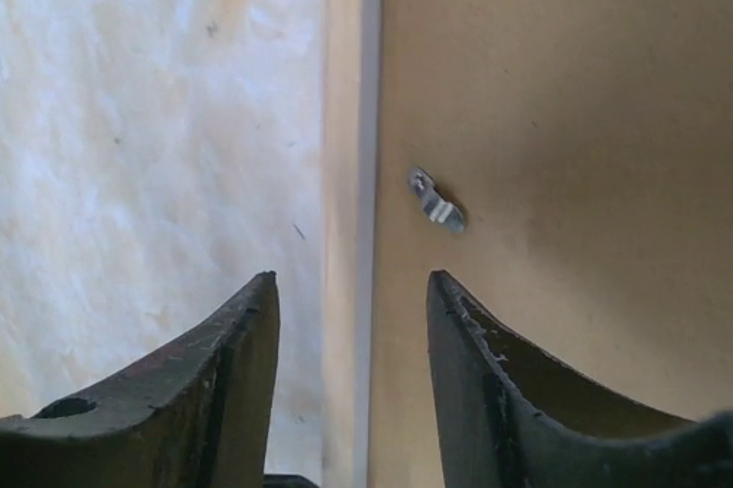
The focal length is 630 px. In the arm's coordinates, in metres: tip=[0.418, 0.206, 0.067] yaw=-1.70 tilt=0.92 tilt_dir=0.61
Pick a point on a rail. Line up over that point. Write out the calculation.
Rail: at (346, 64)
Spot straight below the gripper: (463, 239)
Offset right in the image ~ -0.039 m
Offset up in the image ~ 0.049 m
Image right, in the arm's axes = (cos(yaw), sin(yaw)) = (cos(-1.70), sin(-1.70)) = (-0.129, -0.992)
Image up, in the arm's axes = (-sin(yaw), cos(yaw)) = (0.992, -0.129)
Move = offset right * image right + offset up * image up = -0.039 * (-0.129, -0.992) + 0.049 * (0.992, -0.129) = (0.054, 0.032) m
New position = tip + move = (0.418, 0.206) + (0.054, 0.032) = (0.472, 0.238) m
Length of the move = sqrt(0.054**2 + 0.032**2) = 0.063 m
Lined up before the move (within 0.02 m)? 0.063 >= 0.02, so no
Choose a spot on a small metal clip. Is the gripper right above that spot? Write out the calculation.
Small metal clip: at (436, 202)
Spot straight below the gripper: (463, 239)
Offset right in the image ~ -0.007 m
Offset up in the image ~ 0.010 m
Image right, in the arm's axes = (cos(yaw), sin(yaw)) = (cos(-1.70), sin(-1.70)) = (-0.129, -0.992)
Image up, in the arm's axes = (-sin(yaw), cos(yaw)) = (0.992, -0.129)
Move = offset right * image right + offset up * image up = -0.007 * (-0.129, -0.992) + 0.010 * (0.992, -0.129) = (0.011, 0.006) m
New position = tip + move = (0.418, 0.206) + (0.011, 0.006) = (0.429, 0.212) m
Length of the move = sqrt(0.011**2 + 0.006**2) = 0.013 m
Lined up (within 0.02 m)? 0.013 < 0.02, so yes
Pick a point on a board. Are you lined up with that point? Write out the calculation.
Board: at (683, 93)
Spot straight below the gripper: (463, 239)
Offset right in the image ~ 0.056 m
Offset up in the image ~ 0.046 m
Image right, in the arm's axes = (cos(yaw), sin(yaw)) = (cos(-1.70), sin(-1.70)) = (-0.129, -0.992)
Image up, in the arm's axes = (-sin(yaw), cos(yaw)) = (0.992, -0.129)
Move = offset right * image right + offset up * image up = 0.056 * (-0.129, -0.992) + 0.046 * (0.992, -0.129) = (0.038, -0.061) m
New position = tip + move = (0.418, 0.206) + (0.038, -0.061) = (0.456, 0.145) m
Length of the move = sqrt(0.038**2 + (-0.061)**2) = 0.072 m
Lined up (within 0.02 m)? 0.072 >= 0.02, so no
